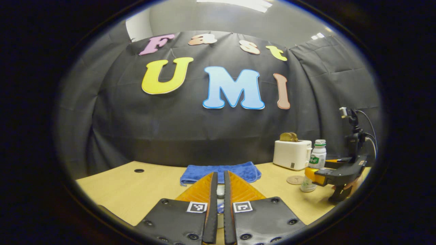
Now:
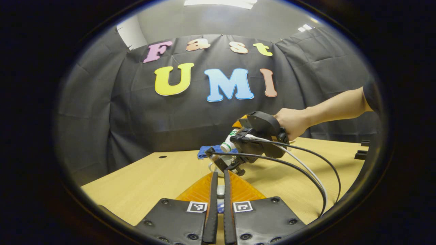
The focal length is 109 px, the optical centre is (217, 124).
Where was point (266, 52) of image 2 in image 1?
[280, 57]
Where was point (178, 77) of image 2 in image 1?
[172, 73]
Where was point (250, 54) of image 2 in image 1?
[262, 56]
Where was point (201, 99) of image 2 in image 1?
[195, 104]
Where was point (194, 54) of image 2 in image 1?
[196, 48]
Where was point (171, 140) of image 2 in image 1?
[152, 151]
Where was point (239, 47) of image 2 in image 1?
[250, 47]
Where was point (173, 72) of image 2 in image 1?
[166, 66]
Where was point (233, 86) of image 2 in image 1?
[239, 90]
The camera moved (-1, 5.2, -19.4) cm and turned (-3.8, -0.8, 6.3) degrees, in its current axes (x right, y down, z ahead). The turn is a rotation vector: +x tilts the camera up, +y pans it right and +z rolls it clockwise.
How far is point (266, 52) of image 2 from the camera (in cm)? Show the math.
In image 1: (280, 57)
Lens distortion: too large to triangulate
Depth ≈ 85.4 cm
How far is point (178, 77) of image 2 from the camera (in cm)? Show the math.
In image 1: (172, 73)
Lens distortion: too large to triangulate
Depth ≈ 74.4 cm
